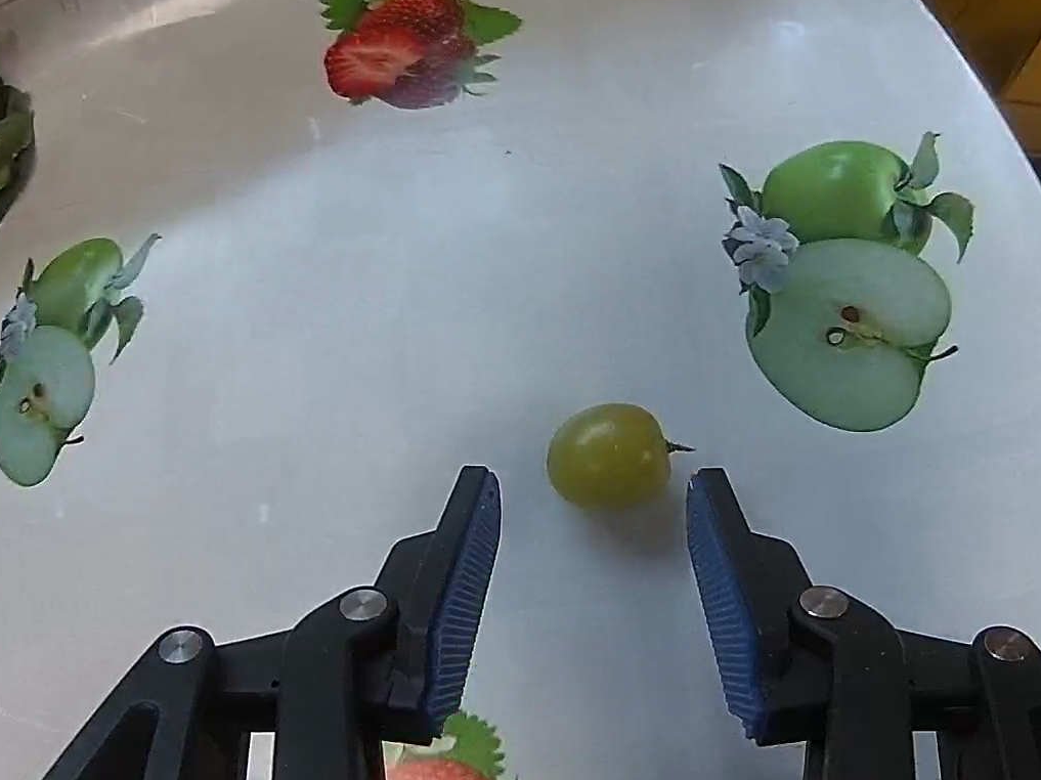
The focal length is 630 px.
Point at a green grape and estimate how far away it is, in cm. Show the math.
Location: (609, 456)
Opposite edges: (556, 430), (666, 484)
Size in the image = sqrt((666 - 556)**2 + (484 - 430)**2) = 123 px
Actual size ~ 2.8 cm
Depth = focal length * actual size / size in the image = 630 * 2.8 / 123 = 14.3 cm
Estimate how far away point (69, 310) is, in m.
0.166
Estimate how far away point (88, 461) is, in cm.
14.6
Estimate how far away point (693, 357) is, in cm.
16.8
